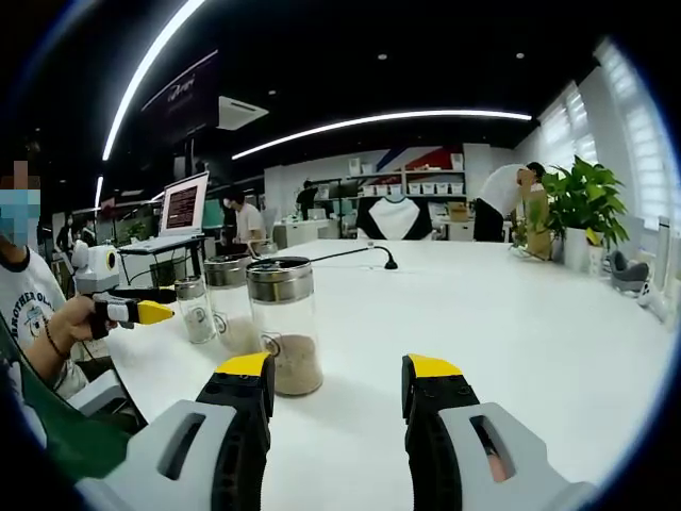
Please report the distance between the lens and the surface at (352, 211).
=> 4251 mm
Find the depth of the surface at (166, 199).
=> 789 mm
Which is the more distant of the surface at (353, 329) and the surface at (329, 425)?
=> The surface at (353, 329)
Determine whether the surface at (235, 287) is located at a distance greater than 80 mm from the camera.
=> Yes
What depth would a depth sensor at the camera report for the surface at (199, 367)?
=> 202 mm
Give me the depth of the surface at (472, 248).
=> 836 mm
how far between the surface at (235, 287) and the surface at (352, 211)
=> 4166 mm
